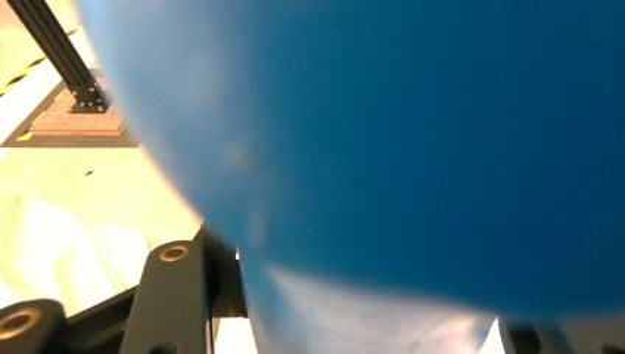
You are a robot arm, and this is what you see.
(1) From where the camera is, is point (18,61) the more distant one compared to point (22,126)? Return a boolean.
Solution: True
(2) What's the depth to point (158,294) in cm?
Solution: 6.2
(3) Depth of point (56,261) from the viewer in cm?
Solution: 29.5
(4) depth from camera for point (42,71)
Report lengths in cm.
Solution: 116.2
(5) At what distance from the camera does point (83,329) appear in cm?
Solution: 6.4
